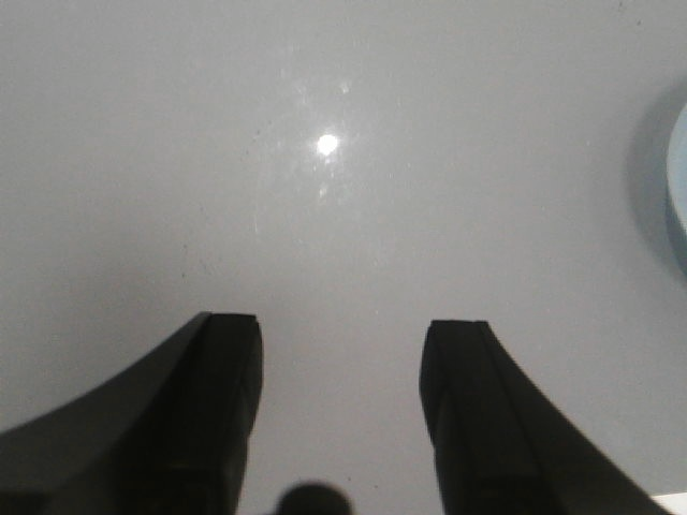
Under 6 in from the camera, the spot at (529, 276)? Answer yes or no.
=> no
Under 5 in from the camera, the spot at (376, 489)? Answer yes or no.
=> no
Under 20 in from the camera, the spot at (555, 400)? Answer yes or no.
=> yes
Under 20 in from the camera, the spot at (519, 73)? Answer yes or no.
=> yes
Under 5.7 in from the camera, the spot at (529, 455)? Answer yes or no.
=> yes
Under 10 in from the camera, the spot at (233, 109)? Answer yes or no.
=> no
